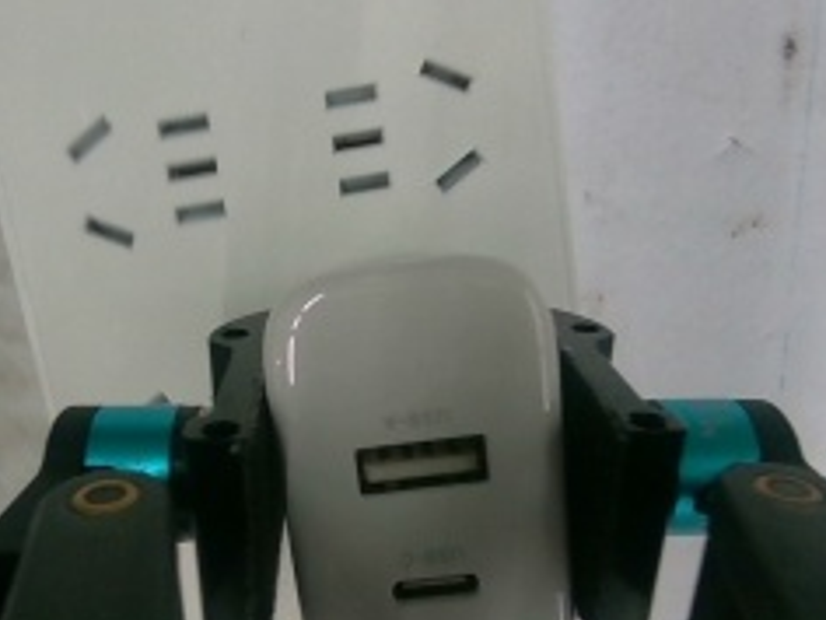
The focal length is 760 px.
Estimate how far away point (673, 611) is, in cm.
16.1
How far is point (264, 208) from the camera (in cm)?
11.5
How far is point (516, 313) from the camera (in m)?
0.079
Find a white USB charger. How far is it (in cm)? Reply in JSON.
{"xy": [428, 485], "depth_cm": 8.0}
